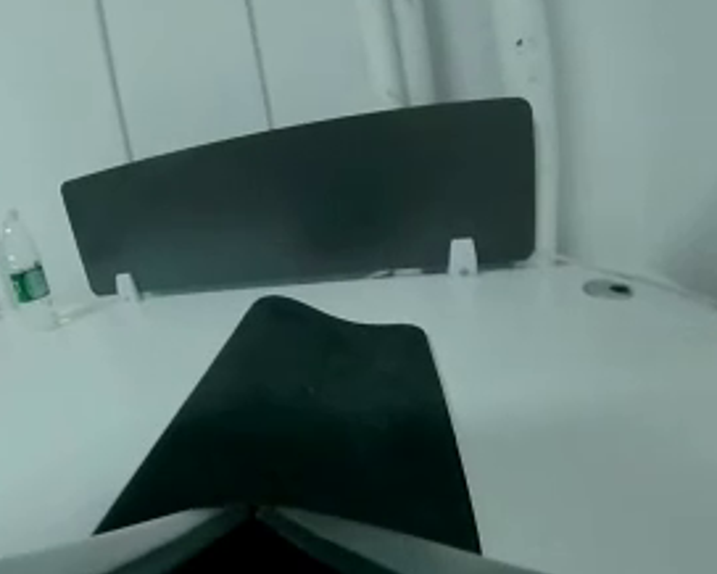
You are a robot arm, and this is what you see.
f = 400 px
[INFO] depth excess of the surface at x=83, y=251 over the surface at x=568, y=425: 13.9 inches
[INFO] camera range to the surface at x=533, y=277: 23.6 inches
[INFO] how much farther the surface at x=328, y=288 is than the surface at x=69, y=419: 12.5 inches
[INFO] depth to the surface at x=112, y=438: 11.6 inches
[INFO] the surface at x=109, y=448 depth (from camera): 11.1 inches
